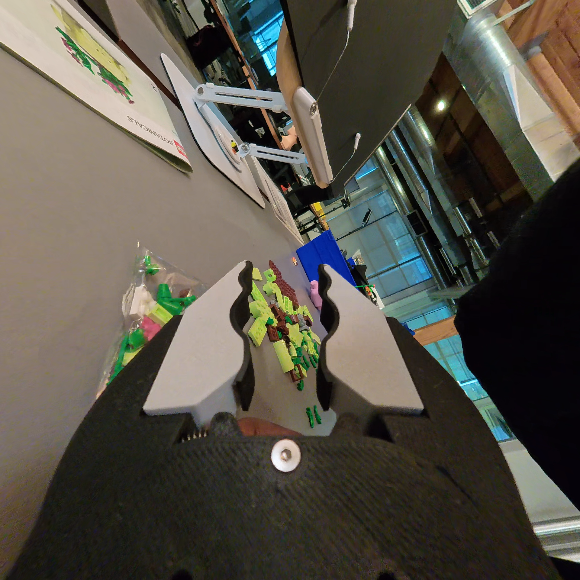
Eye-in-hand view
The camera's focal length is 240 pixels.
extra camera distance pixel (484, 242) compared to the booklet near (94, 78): 391.6 cm
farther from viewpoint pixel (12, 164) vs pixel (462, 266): pixel (462, 266)
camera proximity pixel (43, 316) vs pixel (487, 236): pixel (43, 316)
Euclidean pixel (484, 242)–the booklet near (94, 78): 522.6 cm
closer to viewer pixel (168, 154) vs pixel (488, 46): pixel (168, 154)
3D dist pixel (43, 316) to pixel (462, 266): 599.9 cm
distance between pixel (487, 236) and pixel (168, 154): 511.6 cm
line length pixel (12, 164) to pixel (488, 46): 350.3 cm
